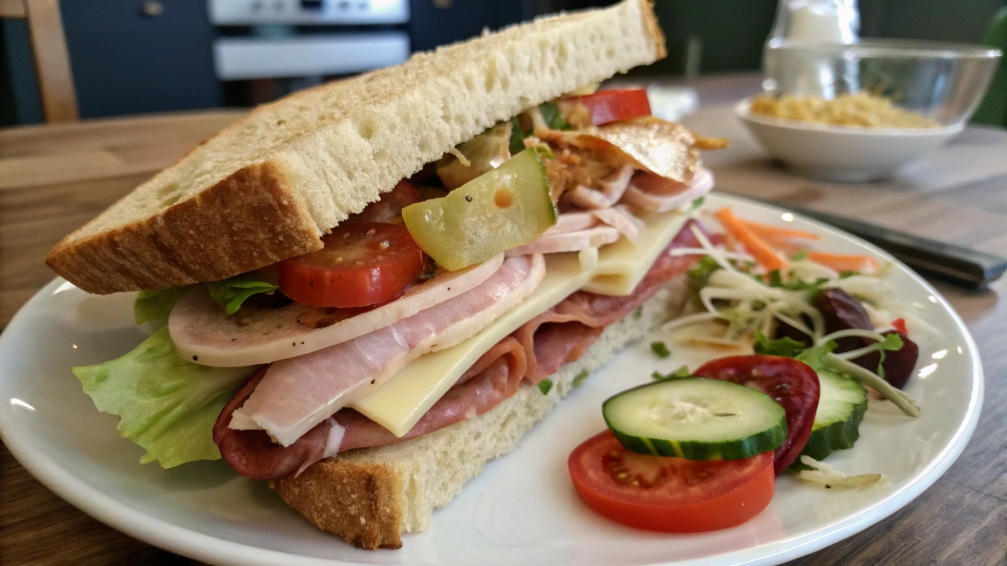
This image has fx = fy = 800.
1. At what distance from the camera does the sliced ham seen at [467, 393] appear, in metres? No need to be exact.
around 0.19 metres
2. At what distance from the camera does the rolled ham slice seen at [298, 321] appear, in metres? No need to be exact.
around 0.18 metres
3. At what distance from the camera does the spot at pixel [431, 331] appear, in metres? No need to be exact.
around 0.19 metres
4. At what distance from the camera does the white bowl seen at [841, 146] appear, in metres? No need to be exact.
around 0.40 metres
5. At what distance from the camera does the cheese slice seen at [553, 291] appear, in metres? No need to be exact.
around 0.22 metres
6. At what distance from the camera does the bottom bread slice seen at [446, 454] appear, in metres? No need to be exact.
around 0.18 metres
